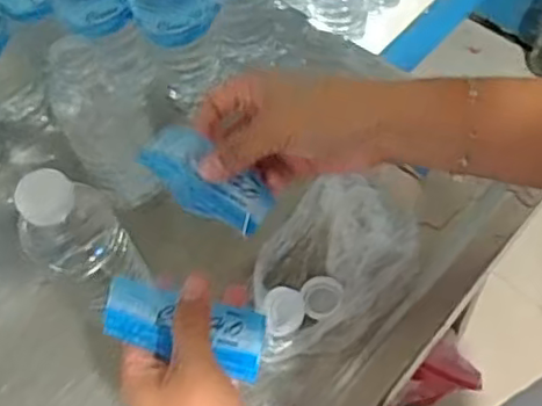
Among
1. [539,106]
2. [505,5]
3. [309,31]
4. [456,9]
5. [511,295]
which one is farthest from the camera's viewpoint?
[505,5]

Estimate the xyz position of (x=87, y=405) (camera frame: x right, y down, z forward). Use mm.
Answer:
(-133, 147, 530)

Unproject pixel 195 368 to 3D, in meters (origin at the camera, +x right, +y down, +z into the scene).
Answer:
(-0.037, 0.082, 0.362)

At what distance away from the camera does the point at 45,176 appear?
16.31 inches

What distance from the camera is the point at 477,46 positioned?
1.75 m

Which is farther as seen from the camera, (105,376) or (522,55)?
(522,55)

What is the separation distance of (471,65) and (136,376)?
5.024ft

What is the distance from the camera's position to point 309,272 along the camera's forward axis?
1.823 ft

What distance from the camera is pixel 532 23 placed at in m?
1.68

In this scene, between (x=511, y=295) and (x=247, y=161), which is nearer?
(x=247, y=161)

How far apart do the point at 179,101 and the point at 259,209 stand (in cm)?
22.3

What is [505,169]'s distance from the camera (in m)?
0.42

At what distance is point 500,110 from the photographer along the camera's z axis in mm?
404

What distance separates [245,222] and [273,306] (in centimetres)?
11.3

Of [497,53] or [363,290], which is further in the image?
[497,53]

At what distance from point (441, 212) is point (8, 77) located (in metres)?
0.39

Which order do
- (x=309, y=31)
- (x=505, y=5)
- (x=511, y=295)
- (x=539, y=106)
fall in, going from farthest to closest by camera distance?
(x=505, y=5) > (x=511, y=295) > (x=309, y=31) > (x=539, y=106)

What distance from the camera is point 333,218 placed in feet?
1.82

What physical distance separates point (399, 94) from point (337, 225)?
16.6cm

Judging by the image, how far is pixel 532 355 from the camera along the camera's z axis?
1.40m

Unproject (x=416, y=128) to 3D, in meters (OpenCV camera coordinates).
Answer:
(0.082, -0.042, 0.411)

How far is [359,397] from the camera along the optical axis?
0.51m

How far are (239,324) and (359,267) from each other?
13.5 centimetres
